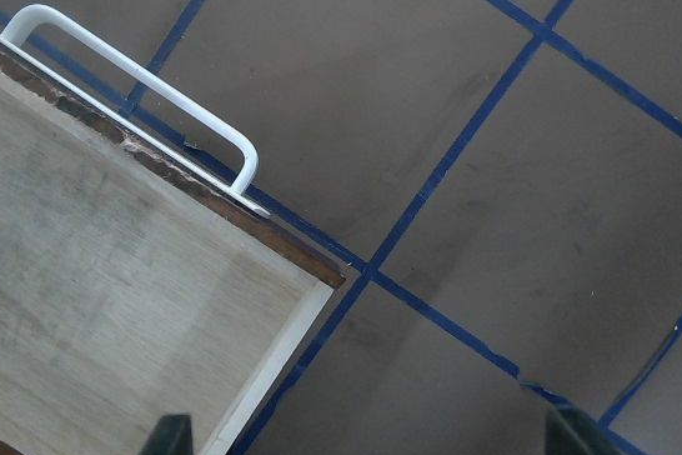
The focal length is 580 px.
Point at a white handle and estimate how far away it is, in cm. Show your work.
Pixel: (35, 15)
Edge pixels: (14, 17), (253, 176)
Span in the image = √((253 - 14)² + (176 - 17)²) = 287 px
True span ≈ 16.4 cm
Distance from the camera = focal length · true span / span in the image = 580 · 16.4 / 287 = 33.1 cm
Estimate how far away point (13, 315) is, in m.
0.372
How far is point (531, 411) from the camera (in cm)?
48.7
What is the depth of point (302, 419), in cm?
49.7
